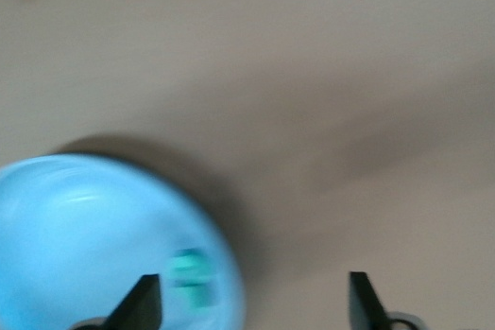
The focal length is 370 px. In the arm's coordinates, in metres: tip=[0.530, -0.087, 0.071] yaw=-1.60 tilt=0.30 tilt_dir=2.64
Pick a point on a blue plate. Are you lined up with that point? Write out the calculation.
Blue plate: pixel (70, 225)
Spot straight below the gripper: (280, 201)
Gap right in the image ≈ -0.151 m
Gap up in the image ≈ -0.025 m
Image right, in the arm's axes = (cos(yaw), sin(yaw)) = (cos(-1.60), sin(-1.60)) = (-0.029, -1.000)
Image up, in the arm's axes = (-sin(yaw), cos(yaw)) = (1.000, -0.029)
Move = gap right * image right + gap up * image up = -0.151 * (-0.029, -1.000) + (-0.025) * (1.000, -0.029) = (-0.021, 0.152) m
Goal = tip + move = (0.530, -0.087) + (-0.021, 0.152) = (0.509, 0.065) m
Distance to move = sqrt((-0.021)^2 + 0.152^2) = 0.153 m
Lined up (within 0.02 m)? 0.153 >= 0.02, so no
